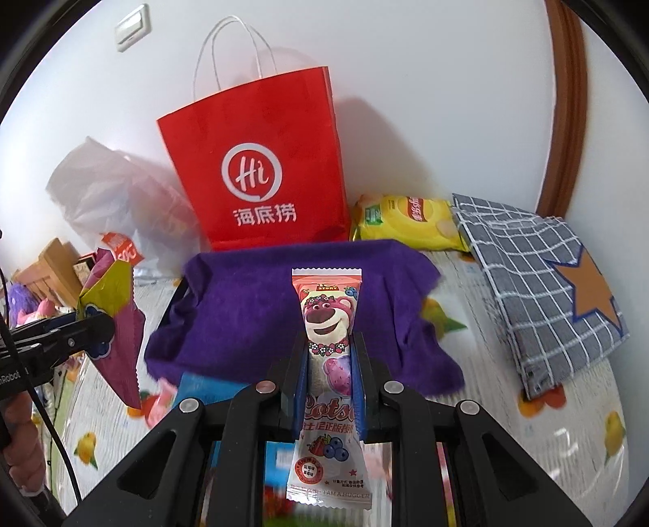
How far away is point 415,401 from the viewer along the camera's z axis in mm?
69

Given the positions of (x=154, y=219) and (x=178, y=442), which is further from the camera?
(x=154, y=219)

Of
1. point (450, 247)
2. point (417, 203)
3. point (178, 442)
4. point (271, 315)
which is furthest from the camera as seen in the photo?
point (417, 203)

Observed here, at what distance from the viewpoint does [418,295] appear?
0.28 m

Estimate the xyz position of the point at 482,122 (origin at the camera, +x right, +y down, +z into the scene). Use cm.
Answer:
(27.1, -27.2, 31.7)

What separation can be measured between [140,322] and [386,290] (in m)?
0.28

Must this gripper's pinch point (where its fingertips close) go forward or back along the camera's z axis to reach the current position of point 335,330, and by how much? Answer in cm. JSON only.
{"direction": "back", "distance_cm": 1.9}

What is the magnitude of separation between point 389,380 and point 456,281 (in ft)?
0.93

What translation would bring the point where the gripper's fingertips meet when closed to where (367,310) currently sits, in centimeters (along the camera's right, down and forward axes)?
(4.5, 0.6, 17.1)

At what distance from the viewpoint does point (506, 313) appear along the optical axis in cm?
23.2

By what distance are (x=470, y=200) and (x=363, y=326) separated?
32.0 centimetres

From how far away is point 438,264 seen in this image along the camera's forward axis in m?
0.34

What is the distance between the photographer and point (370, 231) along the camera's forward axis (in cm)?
35.8

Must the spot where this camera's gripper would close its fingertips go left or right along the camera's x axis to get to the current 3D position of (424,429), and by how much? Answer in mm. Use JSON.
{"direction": "right", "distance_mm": 25}

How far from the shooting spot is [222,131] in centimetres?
24.5

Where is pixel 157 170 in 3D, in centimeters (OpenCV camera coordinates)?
(-35.1, -21.5, 38.7)

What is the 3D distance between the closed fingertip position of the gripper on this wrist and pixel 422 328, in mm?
143

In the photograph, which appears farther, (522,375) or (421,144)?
(421,144)

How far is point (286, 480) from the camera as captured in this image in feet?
0.45

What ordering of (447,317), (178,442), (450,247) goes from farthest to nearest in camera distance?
(450,247) → (447,317) → (178,442)

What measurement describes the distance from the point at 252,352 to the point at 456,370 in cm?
23.4

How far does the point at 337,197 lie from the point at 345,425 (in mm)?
269

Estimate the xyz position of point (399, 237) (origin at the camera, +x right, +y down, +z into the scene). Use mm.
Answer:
(103, -56, 354)

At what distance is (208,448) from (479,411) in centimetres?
8.9

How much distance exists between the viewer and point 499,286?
0.25 metres

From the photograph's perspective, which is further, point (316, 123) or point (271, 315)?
point (271, 315)

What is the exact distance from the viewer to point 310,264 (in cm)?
37.1
